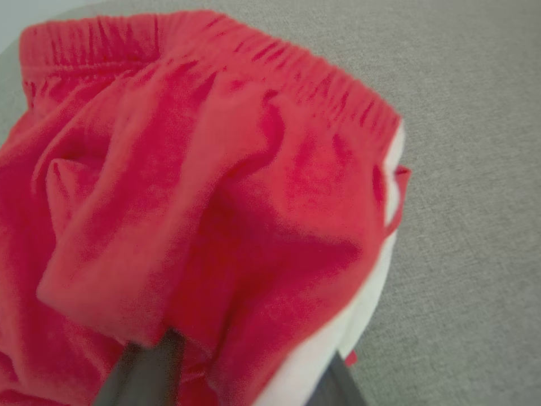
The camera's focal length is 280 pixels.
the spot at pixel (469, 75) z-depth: 0.16 m.
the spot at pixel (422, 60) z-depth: 0.16 m.
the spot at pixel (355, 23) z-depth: 0.17 m.
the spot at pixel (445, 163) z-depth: 0.14 m.
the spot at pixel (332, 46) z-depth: 0.16 m.
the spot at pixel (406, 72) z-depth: 0.15 m.
